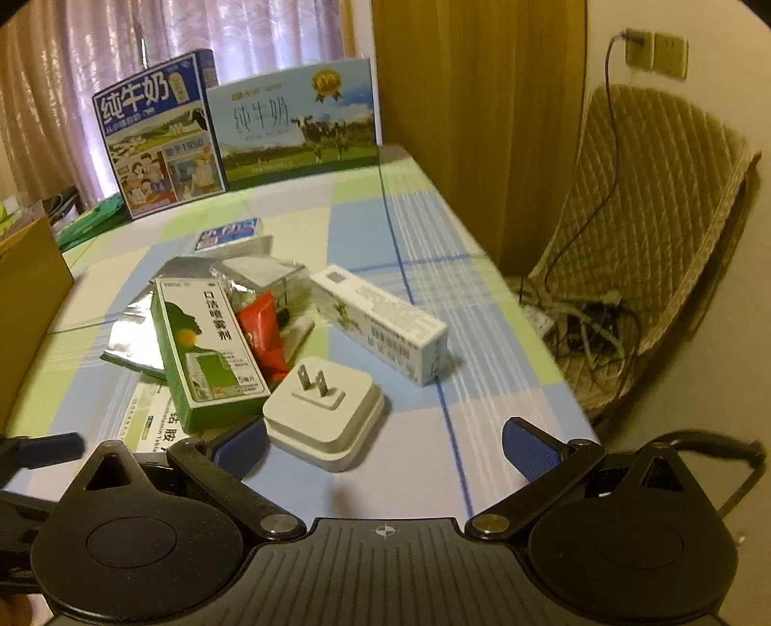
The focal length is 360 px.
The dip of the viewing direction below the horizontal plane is 41 deg.
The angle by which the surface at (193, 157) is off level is 90 deg.
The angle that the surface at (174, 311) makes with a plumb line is 54 deg.
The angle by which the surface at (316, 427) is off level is 2 deg.
